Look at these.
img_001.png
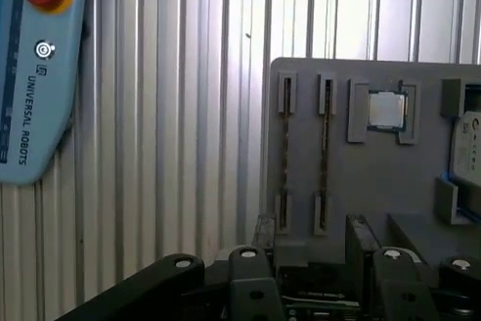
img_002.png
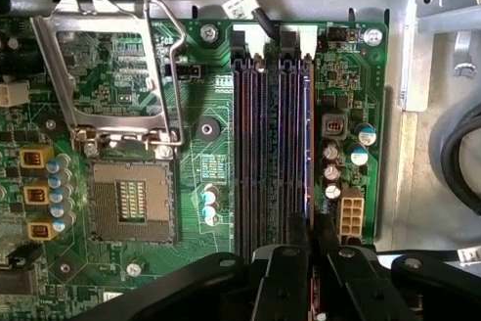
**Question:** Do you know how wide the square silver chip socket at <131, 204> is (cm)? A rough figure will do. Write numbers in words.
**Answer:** four centimetres

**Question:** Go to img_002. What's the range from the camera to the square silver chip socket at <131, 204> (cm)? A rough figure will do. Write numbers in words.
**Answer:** nineteen centimetres

